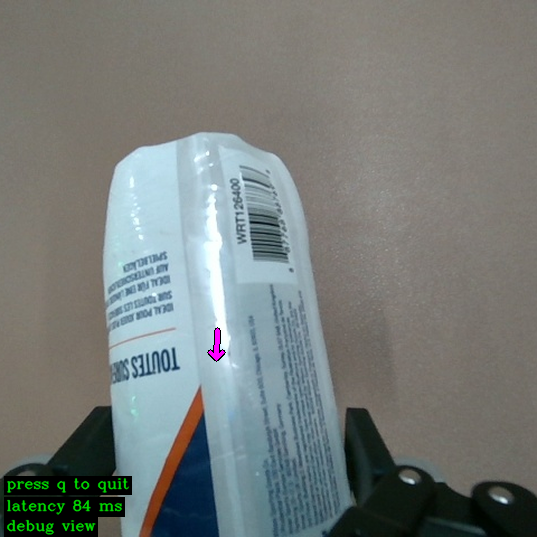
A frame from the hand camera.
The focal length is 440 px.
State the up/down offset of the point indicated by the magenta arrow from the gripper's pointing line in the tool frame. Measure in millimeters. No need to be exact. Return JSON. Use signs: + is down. {"down_mm": -46}
